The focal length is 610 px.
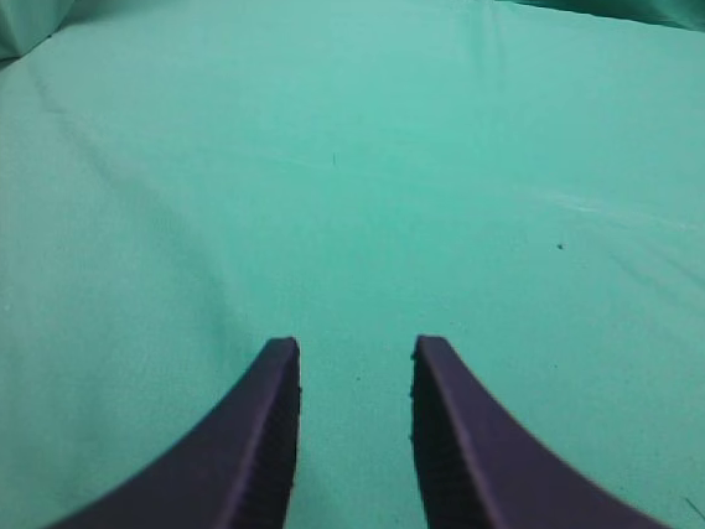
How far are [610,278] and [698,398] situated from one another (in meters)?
0.075

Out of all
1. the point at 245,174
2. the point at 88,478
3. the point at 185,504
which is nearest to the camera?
the point at 185,504

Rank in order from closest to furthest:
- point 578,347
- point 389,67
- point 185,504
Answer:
point 185,504, point 578,347, point 389,67

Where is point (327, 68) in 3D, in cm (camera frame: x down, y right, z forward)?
(-15.4, -1.9, 47.1)

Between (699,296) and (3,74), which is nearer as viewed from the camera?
(699,296)

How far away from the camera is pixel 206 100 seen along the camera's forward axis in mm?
425

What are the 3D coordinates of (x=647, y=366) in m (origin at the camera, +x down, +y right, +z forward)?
(0.048, 0.139, 0.293)

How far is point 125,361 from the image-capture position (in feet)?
0.896

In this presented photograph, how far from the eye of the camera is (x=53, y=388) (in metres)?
0.262

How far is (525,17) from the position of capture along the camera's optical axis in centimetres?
56.4

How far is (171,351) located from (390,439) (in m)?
0.105

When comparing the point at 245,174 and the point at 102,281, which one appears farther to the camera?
the point at 245,174

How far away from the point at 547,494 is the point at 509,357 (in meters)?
0.225

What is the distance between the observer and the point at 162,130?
1.304ft

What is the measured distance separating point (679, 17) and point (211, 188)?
0.523 m

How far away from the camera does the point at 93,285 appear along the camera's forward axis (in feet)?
0.996

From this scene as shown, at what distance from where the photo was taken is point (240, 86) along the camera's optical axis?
443 mm

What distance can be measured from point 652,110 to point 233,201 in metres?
0.334

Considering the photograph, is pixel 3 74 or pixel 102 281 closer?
pixel 102 281

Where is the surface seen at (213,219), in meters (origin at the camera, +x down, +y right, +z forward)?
(-0.025, -0.078, 0.343)

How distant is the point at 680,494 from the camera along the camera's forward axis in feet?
0.809

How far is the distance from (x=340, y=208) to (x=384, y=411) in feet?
0.443

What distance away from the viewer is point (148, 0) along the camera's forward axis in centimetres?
51.3
